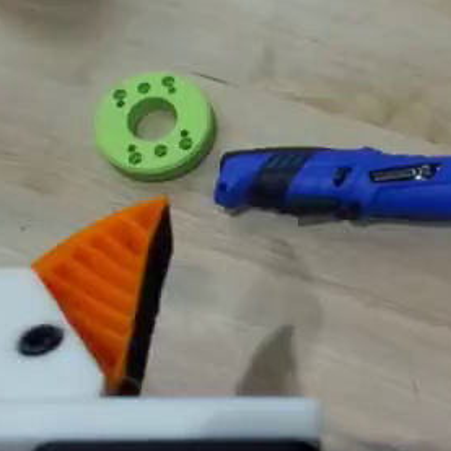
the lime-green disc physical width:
8.6 centimeters
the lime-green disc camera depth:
44.0 centimeters
